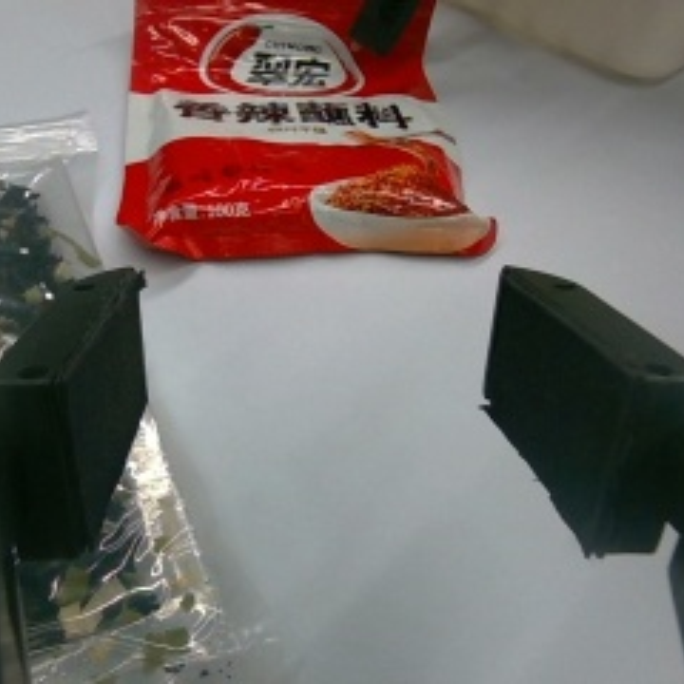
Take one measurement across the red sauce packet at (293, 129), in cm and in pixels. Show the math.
Physical size: about 15.1 cm
Opposite edges: (126, 129), (443, 129)
Size in pixels = 443 - 126 = 317 px
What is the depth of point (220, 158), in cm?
24.7
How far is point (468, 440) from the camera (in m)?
0.196
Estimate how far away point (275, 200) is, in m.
0.235
